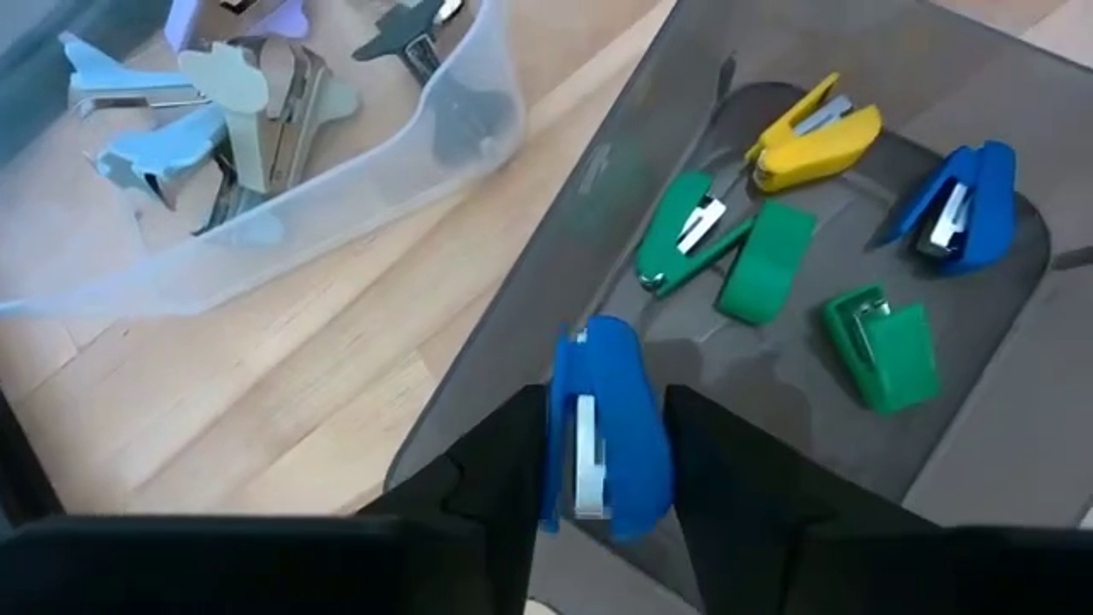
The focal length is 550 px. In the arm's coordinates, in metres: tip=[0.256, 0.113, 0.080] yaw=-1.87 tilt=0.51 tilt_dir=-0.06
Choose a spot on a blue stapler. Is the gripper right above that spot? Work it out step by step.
Blue stapler: pixel (602, 426)
Going straight down, the gripper lands at: (602, 409)
Error right in the image ≈ 0.001 m
Error up in the image ≈ -0.002 m
Image right, in the arm's axes = (cos(yaw), sin(yaw)) = (cos(-1.87), sin(-1.87)) = (-0.295, -0.956)
Image up, in the arm's axes = (-sin(yaw), cos(yaw)) = (0.956, -0.295)
Move = error right × image right + error up × image up = 0.001 × (-0.295, -0.956) + (-0.002) × (0.956, -0.295) = (-0.002, 0.000) m
Goal = tip + move = (0.256, 0.113) + (-0.002, 0.000) = (0.254, 0.113) m
Distance to move = √((-0.002)² + 0.000²) = 0.002 m
Lined up (within 0.02 m)? 0.002 < 0.02, so yes
